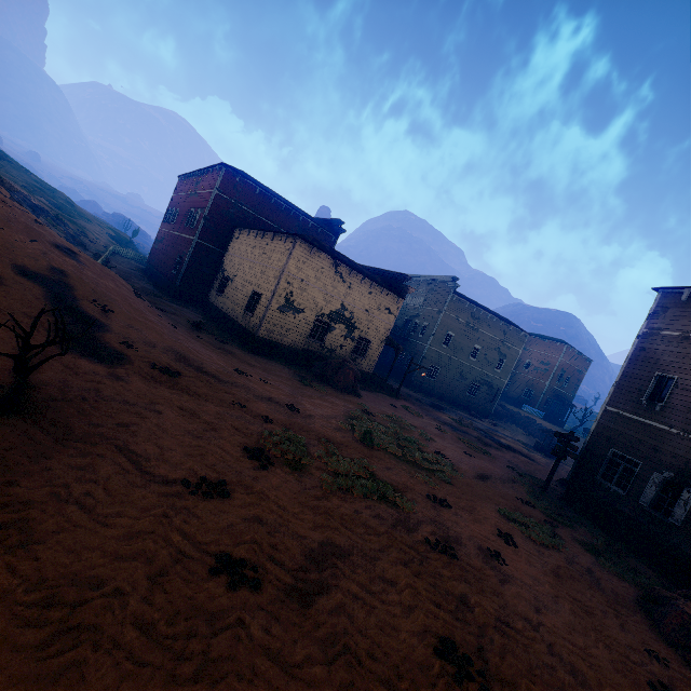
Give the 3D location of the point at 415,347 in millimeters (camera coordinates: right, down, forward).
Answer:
(7817, 182, 38781)

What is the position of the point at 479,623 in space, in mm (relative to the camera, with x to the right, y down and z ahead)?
(2226, 4605, 5723)

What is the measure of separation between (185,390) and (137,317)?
5.44m

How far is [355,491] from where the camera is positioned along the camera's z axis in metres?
8.32

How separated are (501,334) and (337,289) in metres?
25.2

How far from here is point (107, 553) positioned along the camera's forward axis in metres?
4.18

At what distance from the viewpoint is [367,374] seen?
86.4 feet

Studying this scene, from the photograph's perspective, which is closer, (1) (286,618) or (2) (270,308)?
(1) (286,618)

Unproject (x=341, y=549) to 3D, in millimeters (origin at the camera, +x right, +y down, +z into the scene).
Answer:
(-68, 3636, 6172)

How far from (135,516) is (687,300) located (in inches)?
828

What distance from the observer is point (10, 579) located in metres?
3.46

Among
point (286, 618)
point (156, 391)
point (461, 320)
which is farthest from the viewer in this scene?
point (461, 320)

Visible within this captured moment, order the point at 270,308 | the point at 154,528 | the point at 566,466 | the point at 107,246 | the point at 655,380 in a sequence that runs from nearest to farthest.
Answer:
the point at 154,528 < the point at 655,380 < the point at 270,308 < the point at 566,466 < the point at 107,246

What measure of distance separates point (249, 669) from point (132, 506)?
2773mm

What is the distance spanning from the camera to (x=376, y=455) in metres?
11.8

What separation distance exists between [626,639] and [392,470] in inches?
244

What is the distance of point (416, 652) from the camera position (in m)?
4.68

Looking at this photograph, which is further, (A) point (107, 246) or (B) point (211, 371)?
(A) point (107, 246)

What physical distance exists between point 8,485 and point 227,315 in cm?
1955

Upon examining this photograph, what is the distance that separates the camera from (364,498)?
8.41 meters

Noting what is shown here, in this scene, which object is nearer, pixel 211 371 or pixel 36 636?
pixel 36 636

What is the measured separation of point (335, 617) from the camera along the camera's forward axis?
4723 mm

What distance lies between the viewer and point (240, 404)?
10797 millimetres
